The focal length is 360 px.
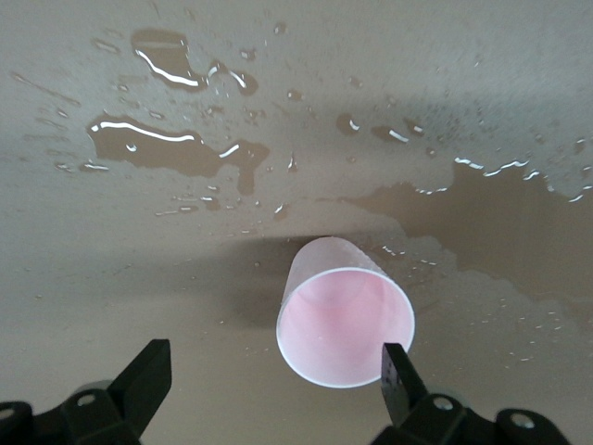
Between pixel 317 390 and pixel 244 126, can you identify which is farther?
pixel 317 390

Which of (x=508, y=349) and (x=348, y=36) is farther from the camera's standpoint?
(x=508, y=349)

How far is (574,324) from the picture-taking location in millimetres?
304

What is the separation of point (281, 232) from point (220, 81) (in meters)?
0.112

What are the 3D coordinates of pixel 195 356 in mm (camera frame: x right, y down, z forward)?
(-87, 108, 297)

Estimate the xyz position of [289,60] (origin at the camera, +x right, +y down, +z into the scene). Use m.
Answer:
(-0.006, -0.108, 0.233)

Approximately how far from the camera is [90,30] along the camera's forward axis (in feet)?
0.731

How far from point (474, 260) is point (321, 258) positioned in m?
0.142

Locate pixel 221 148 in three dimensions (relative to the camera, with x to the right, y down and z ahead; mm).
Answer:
(-54, -54, 248)

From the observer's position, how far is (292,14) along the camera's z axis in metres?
0.225

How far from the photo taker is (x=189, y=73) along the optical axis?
23.3cm

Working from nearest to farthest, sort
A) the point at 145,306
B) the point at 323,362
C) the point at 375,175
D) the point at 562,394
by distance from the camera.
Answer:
the point at 323,362
the point at 375,175
the point at 145,306
the point at 562,394

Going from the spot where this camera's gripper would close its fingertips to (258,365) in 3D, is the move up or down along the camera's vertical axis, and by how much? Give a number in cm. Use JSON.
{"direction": "down", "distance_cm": 5.5}

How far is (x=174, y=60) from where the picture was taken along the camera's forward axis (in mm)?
230

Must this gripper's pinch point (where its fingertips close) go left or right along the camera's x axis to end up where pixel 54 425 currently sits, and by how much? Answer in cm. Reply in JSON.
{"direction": "left", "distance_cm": 5.9}

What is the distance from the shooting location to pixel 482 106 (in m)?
0.246

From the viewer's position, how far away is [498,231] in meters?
0.275

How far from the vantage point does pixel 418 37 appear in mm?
232

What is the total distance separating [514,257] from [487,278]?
1.03 inches

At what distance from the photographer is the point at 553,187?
26.6 centimetres

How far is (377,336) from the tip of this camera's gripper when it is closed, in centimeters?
8.9

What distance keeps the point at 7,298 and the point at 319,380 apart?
247mm

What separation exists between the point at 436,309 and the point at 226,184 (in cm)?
19.5

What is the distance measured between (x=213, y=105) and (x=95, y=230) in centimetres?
12.6

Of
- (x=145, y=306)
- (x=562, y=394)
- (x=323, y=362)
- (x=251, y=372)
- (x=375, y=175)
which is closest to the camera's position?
(x=323, y=362)

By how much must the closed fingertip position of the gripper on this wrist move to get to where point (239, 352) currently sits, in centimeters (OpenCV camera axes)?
(-4.0, 4.3, 13.4)

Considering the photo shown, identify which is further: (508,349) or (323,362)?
(508,349)
